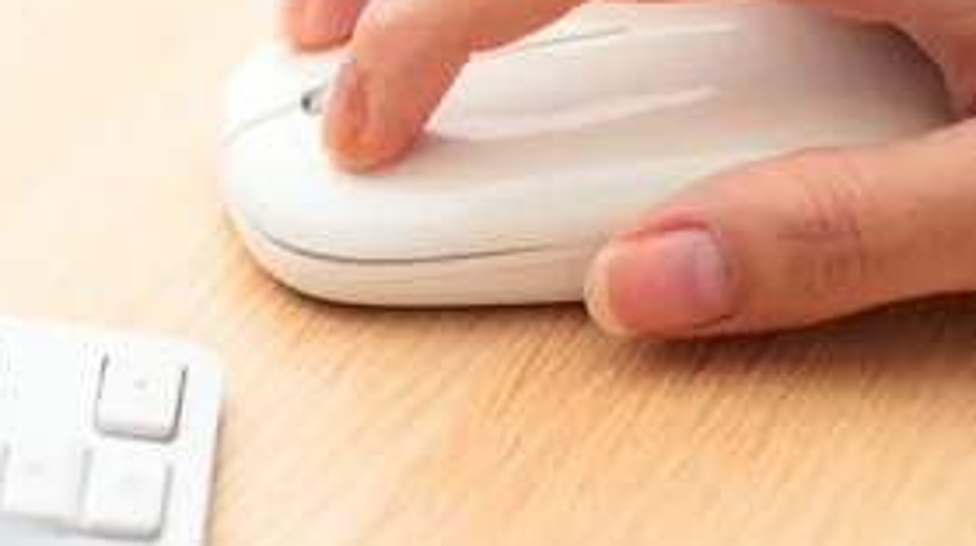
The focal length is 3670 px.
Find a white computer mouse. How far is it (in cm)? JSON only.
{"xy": [550, 145], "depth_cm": 53.5}
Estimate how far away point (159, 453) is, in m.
0.502
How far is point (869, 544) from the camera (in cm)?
51.2
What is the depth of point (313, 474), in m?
0.516
